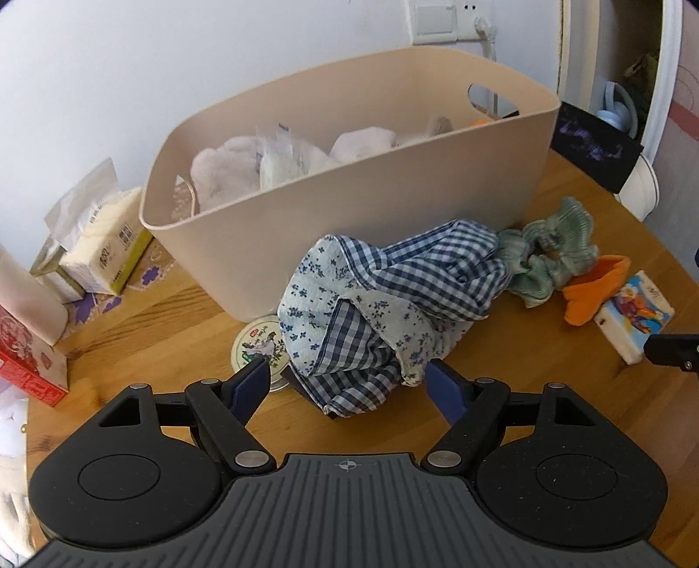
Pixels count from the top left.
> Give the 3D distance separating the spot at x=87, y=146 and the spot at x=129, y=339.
11.5 inches
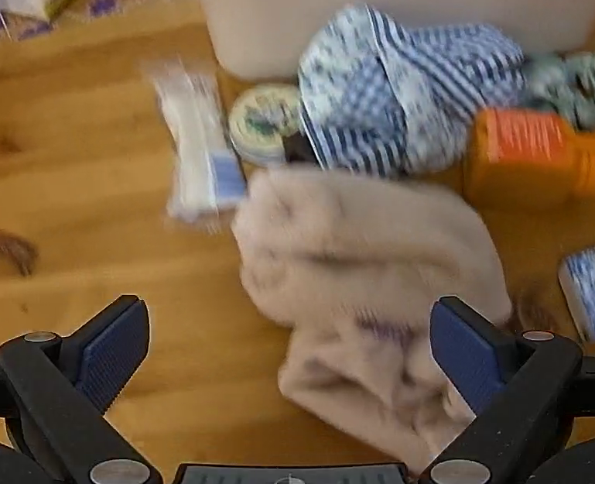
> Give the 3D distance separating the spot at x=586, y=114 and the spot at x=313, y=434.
9.8 inches
